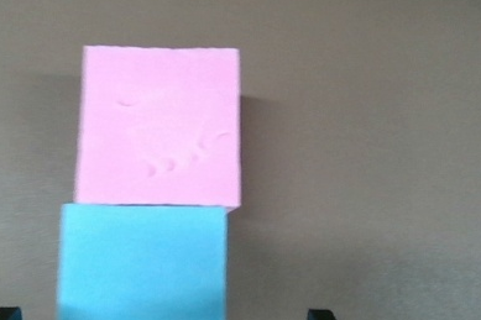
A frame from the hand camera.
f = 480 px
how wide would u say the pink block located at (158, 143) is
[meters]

~0.06m

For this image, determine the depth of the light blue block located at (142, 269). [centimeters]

~17cm

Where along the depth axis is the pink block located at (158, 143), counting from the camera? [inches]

~7in

